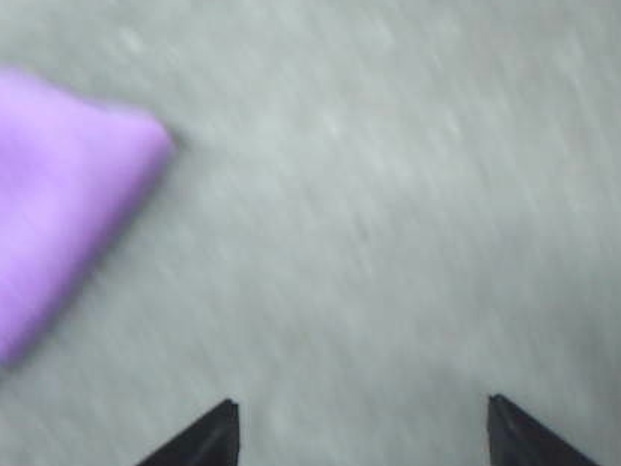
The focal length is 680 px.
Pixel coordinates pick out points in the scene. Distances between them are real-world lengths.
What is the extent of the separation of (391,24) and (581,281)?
151 millimetres

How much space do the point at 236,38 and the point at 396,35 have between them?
7.9 centimetres

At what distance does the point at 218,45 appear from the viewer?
0.338m

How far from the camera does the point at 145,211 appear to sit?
0.299m

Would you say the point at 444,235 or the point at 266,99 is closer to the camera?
the point at 444,235

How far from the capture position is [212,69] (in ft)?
1.086

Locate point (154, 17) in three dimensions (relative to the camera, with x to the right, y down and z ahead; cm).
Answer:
(-7.9, -11.0, 36.1)

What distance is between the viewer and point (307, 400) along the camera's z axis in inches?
9.33

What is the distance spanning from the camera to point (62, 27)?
14.80 inches

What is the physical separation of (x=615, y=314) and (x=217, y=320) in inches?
5.68

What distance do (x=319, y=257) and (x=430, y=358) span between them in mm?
60

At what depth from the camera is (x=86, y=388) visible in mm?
264

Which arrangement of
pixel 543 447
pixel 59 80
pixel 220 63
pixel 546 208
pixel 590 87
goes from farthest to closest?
pixel 59 80 > pixel 220 63 > pixel 590 87 > pixel 546 208 > pixel 543 447

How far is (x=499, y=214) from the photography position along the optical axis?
25.3cm

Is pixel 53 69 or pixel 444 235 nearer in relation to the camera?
pixel 444 235

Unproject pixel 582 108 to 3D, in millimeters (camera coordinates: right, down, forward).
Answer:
(108, -49, 265)

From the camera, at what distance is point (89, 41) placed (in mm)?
364

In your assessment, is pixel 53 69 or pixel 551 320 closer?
pixel 551 320

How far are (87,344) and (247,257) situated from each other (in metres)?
0.071

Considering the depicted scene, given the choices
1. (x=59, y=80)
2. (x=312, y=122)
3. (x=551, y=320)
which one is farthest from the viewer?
(x=59, y=80)

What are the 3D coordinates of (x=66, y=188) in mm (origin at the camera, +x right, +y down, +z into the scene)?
(-101, -18, 293)

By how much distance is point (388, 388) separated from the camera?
0.231 meters

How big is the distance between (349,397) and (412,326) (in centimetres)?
3.4
